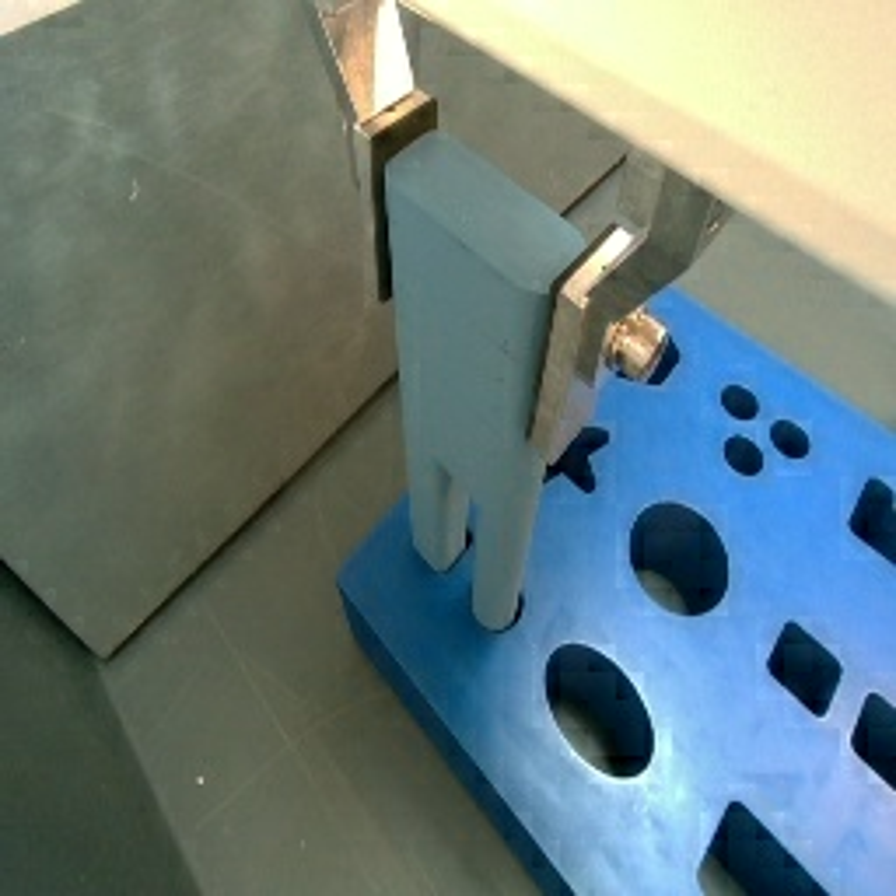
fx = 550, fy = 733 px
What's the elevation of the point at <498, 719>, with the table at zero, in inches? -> 1.9 inches
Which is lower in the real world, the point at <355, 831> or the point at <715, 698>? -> the point at <355, 831>
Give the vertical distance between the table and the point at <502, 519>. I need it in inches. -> 4.8 inches
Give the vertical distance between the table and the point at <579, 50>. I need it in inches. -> 9.1 inches
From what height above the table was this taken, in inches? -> 10.5 inches
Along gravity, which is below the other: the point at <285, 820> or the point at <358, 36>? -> the point at <285, 820>
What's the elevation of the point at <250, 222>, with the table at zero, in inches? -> 3.4 inches
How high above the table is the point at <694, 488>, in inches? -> 1.9 inches
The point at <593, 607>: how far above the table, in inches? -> 1.9 inches
